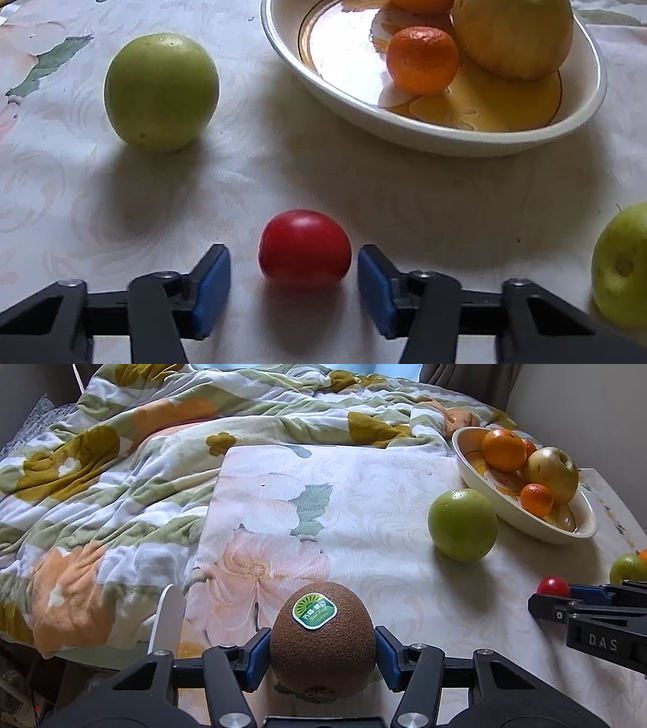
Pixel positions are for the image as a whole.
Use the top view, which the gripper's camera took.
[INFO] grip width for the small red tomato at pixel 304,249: 3.2 centimetres
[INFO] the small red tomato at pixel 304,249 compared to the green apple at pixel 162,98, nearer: the small red tomato
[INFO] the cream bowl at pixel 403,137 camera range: 17.5 centimetres
